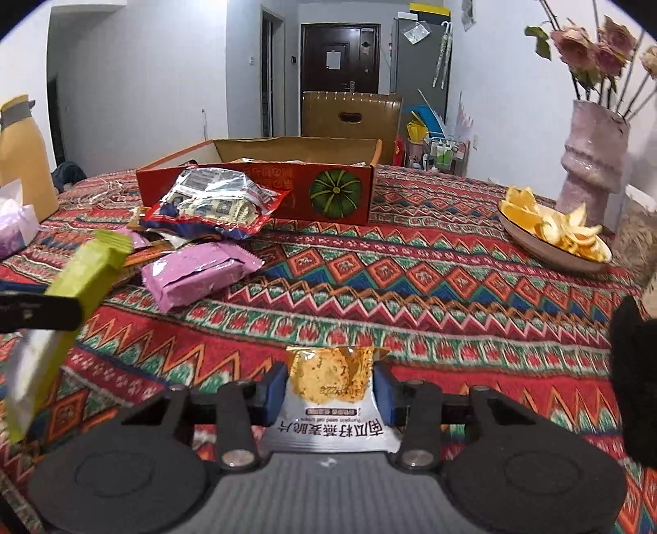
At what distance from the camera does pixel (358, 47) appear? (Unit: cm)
Somewhere near 318.9 centimetres.
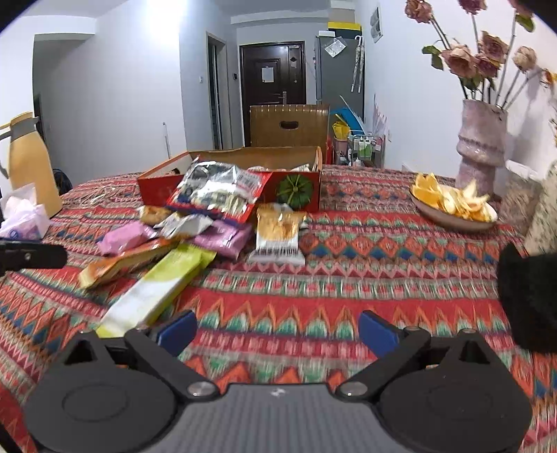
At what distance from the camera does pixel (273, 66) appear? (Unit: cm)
Somewhere near 390.7 centimetres.
